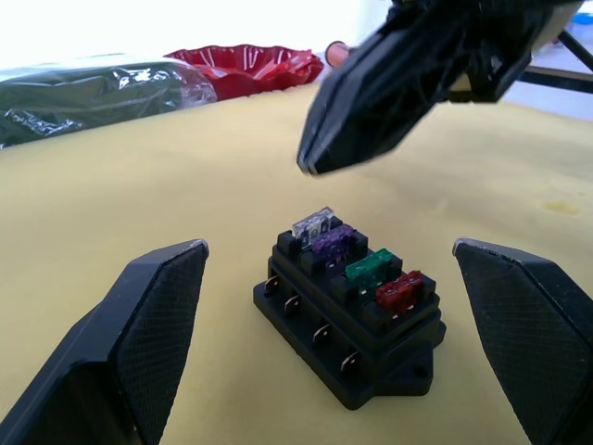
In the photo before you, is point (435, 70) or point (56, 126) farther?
point (56, 126)

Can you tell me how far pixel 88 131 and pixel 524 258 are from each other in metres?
0.401

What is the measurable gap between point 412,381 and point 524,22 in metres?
0.132

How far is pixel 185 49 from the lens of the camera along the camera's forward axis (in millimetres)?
584

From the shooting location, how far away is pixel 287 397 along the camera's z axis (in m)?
0.129

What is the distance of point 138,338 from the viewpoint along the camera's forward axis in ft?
0.206

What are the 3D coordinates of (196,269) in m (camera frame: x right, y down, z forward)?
(-0.027, 0.013, 0.097)

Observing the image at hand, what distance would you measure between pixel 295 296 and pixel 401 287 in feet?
0.146

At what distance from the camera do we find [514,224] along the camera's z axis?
0.741 feet

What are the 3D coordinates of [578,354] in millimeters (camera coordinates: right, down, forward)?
(46, 22, 60)

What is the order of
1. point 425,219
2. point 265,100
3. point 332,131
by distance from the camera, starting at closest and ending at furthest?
point 332,131 → point 425,219 → point 265,100

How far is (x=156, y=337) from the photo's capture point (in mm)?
69

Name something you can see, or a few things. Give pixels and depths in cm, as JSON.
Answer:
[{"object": "brownish-purple fuse", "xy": [333, 239], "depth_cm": 14.3}, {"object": "fuse box", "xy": [347, 320], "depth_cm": 12.6}, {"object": "pale grey fuse", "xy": [314, 223], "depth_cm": 15.1}, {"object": "red fuse", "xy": [400, 290], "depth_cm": 12.1}, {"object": "green fuse", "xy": [370, 267], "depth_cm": 13.0}]

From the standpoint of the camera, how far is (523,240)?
0.211 metres

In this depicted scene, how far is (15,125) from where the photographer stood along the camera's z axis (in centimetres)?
32.7

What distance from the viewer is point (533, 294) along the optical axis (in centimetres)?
7.0

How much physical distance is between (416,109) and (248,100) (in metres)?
0.386
